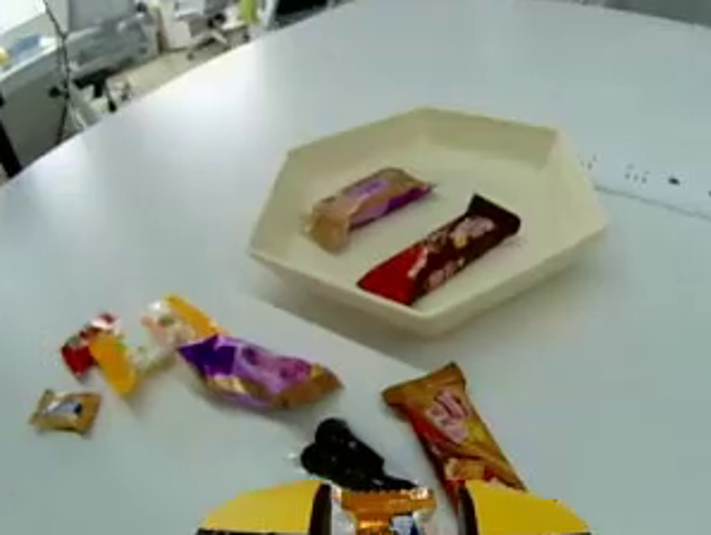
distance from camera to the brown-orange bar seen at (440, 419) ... 19.8 cm
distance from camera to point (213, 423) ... 22.8 cm
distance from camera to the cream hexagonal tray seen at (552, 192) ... 30.6 cm
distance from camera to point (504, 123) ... 34.2 cm
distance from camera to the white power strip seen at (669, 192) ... 30.4 cm
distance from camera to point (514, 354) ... 23.0 cm
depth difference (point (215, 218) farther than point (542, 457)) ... 18.1 cm
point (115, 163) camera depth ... 49.4 cm
